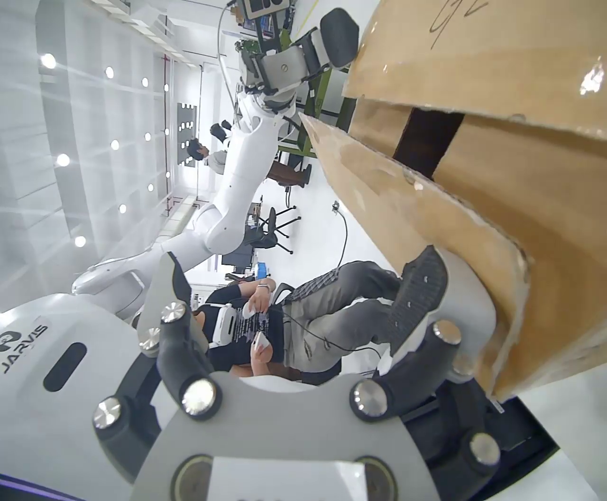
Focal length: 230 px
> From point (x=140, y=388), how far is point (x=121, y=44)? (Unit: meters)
7.084 m
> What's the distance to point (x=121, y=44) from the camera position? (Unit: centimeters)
440.8 cm
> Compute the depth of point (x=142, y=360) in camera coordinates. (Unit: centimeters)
7.7 cm
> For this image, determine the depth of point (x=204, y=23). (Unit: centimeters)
465.6 cm
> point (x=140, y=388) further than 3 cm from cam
yes
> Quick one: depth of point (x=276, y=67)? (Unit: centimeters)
27.8 cm
